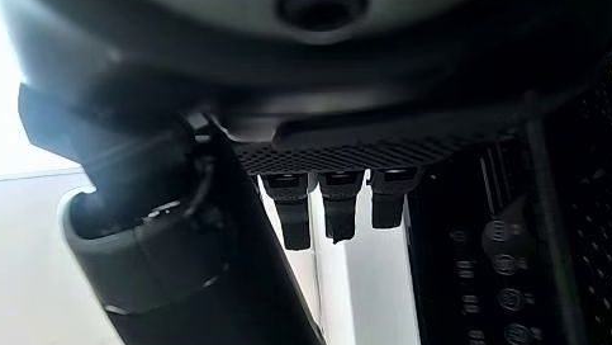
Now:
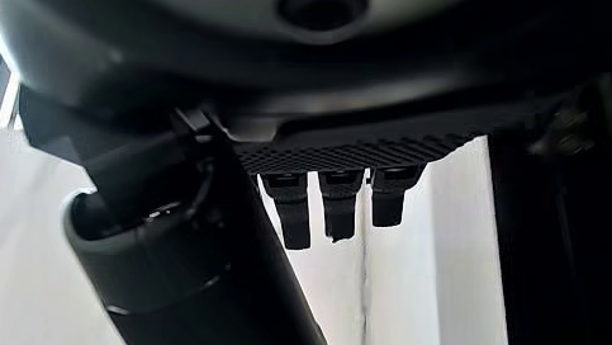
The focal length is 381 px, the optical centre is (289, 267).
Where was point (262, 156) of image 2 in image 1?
on the gripper
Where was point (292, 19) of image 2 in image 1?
on the gripper
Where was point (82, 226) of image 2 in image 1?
on the gripper
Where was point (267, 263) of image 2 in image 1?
on the gripper
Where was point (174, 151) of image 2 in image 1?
on the gripper
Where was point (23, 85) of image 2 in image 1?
on the gripper
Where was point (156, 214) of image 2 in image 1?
on the gripper
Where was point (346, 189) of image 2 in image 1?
on the gripper
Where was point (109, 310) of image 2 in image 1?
on the gripper
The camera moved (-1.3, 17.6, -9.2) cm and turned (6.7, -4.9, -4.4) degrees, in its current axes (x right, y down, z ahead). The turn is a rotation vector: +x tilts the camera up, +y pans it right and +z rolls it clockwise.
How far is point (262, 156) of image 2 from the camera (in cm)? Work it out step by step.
Match in image 1: it moves with the camera, so can't triangulate
Estimated depth: about 7.6 cm
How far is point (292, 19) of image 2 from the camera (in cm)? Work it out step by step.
Match in image 1: it moves with the camera, so can't triangulate
Estimated depth: about 4.4 cm
